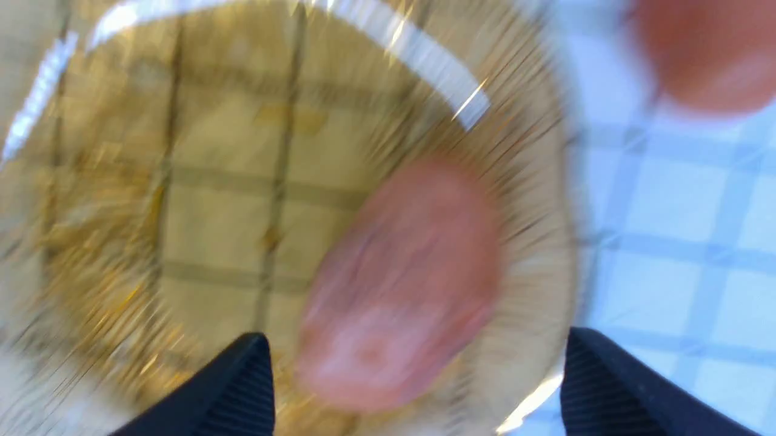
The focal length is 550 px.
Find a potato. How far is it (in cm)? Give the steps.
Pixel: (408, 277)
Edges: (338, 243), (468, 341)
Span in the image = √((468 − 338)² + (341 − 243)²) = 163 px
Actual span ≈ 6.3 cm
Distance = focal length × actual span ÷ span in the image = 550 × 6.3 ÷ 163 = 21.3 cm
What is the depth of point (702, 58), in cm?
18.9
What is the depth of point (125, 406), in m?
0.247
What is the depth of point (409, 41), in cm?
22.3
